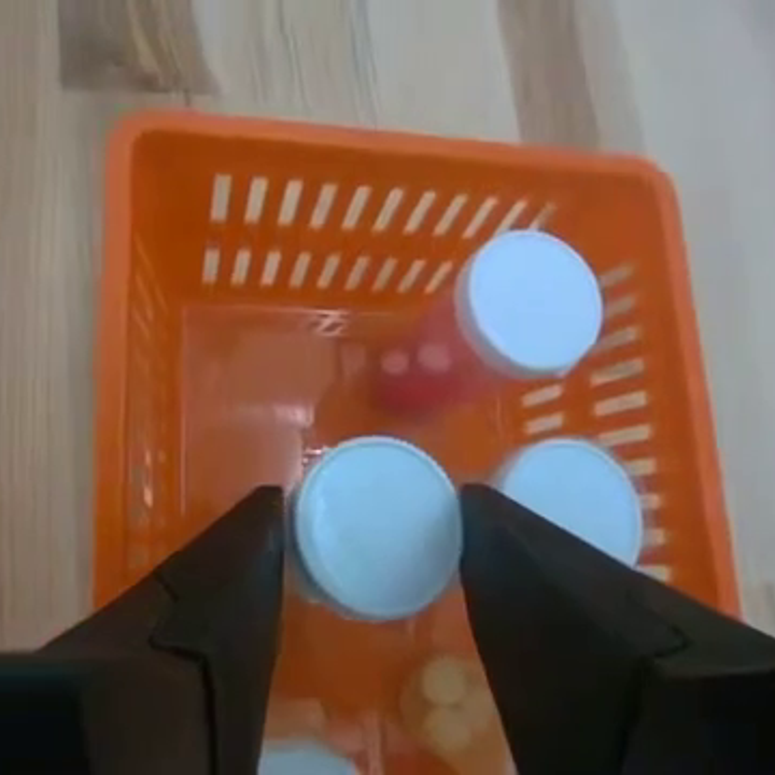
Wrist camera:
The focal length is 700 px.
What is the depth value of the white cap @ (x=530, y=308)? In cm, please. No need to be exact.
12 centimeters.
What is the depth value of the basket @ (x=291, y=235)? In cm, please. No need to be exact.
15 centimeters.
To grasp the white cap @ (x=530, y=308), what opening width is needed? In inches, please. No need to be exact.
1 inch.
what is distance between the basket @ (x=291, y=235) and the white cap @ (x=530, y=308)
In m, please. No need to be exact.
0.06 meters.
